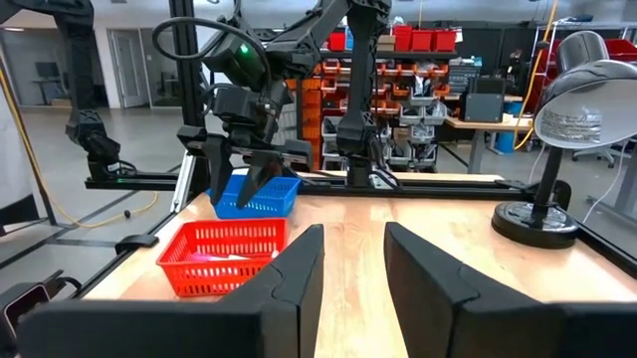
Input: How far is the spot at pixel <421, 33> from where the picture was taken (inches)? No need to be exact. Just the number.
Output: 82
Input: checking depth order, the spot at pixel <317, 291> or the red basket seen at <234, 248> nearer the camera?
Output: spot at pixel <317, 291>
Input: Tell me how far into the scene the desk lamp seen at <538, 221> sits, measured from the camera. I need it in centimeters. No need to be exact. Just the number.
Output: 54
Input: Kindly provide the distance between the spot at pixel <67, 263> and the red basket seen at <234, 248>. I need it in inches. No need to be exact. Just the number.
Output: 79
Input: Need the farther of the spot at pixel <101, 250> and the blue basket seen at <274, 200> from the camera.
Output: spot at pixel <101, 250>
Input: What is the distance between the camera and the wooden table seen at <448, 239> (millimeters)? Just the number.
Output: 540
